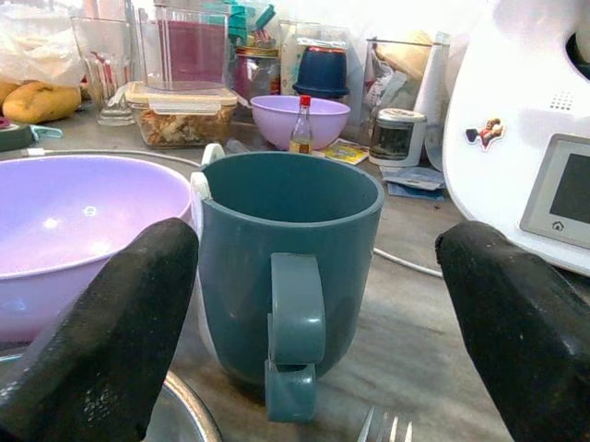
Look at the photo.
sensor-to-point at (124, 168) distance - 9.3 inches.
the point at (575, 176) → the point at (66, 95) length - 25.4 inches.
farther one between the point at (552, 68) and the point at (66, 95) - The point at (66, 95).
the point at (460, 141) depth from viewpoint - 11.9 inches.
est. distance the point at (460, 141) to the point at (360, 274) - 8.1 inches.
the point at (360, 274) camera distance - 5.9 inches.
